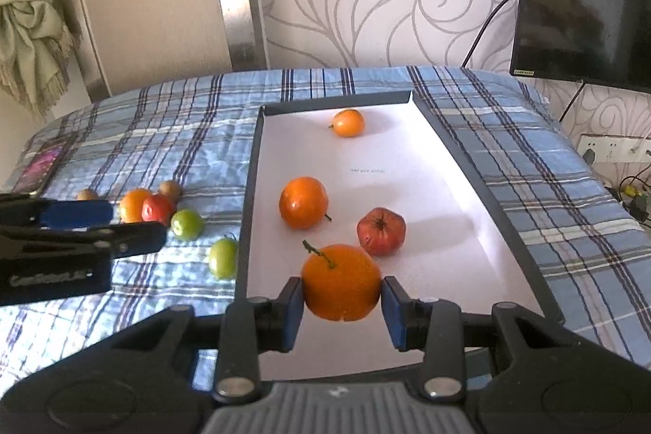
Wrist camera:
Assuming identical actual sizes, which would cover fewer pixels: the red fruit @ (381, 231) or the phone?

The phone.

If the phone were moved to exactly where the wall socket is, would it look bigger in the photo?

No.

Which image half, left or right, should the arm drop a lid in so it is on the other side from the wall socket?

Left.

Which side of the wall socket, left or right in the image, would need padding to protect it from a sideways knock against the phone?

Left.

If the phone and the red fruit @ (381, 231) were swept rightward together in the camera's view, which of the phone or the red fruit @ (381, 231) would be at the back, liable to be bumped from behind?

The phone.

